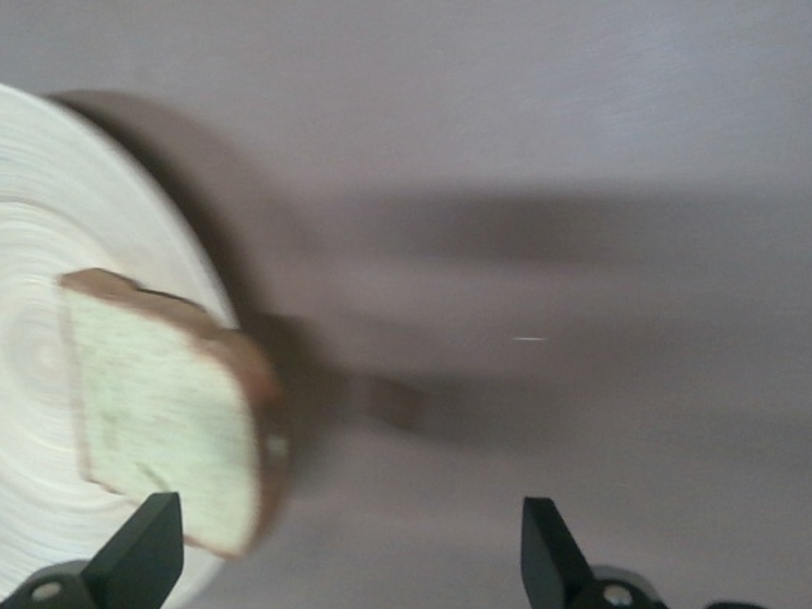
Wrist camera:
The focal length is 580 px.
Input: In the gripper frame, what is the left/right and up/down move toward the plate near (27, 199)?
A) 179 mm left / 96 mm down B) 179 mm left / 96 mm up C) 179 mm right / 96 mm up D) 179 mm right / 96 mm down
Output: B) 179 mm left / 96 mm up
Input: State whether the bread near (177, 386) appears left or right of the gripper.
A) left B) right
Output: A) left
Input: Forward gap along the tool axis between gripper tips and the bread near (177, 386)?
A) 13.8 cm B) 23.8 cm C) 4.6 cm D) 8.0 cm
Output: D) 8.0 cm
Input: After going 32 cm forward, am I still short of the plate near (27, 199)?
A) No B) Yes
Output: A) No
